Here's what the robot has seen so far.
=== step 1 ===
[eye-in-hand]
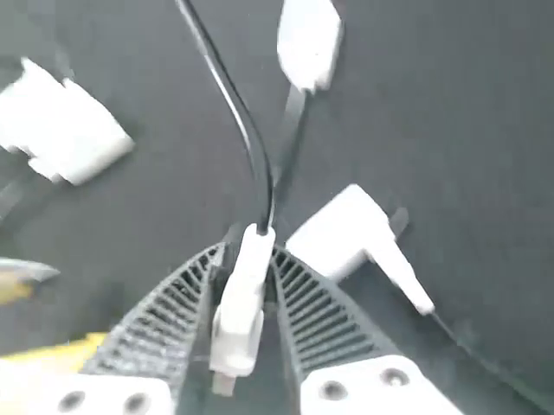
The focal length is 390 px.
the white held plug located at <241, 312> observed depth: 11.0 centimeters
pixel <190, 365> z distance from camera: 8.5 centimeters
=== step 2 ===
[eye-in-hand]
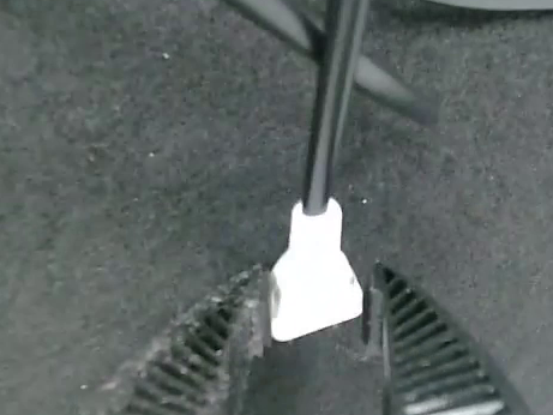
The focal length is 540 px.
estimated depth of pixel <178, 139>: 12.2 centimeters
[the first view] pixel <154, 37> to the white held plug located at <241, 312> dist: 26.2 centimeters
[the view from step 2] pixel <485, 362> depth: 9.3 centimeters
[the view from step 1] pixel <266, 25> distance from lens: 28.9 centimeters
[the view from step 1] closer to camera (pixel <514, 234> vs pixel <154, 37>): pixel <514, 234>
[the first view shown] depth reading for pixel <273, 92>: 26.4 centimeters
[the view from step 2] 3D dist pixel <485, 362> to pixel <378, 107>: 7.0 centimeters
